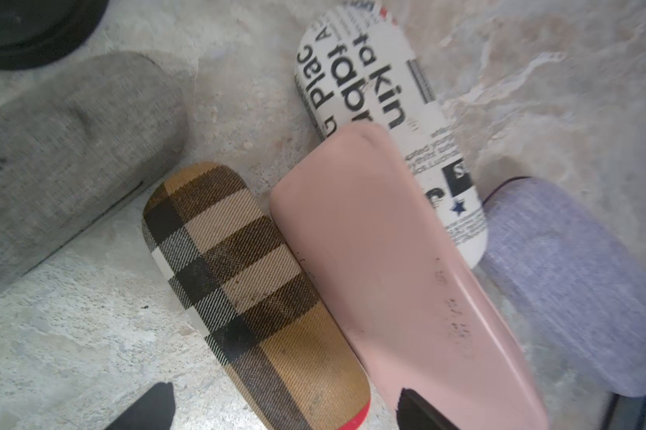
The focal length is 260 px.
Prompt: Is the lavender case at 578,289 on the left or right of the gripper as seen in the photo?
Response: right

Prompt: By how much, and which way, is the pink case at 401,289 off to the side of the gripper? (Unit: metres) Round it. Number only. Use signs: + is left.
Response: -0.05

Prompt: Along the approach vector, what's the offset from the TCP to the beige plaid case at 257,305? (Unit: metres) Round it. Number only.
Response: 0.04

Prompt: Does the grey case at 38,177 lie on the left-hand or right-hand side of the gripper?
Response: left

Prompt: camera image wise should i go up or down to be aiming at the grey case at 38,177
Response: up

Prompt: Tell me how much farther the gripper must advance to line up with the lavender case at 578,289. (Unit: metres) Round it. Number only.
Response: 0.07

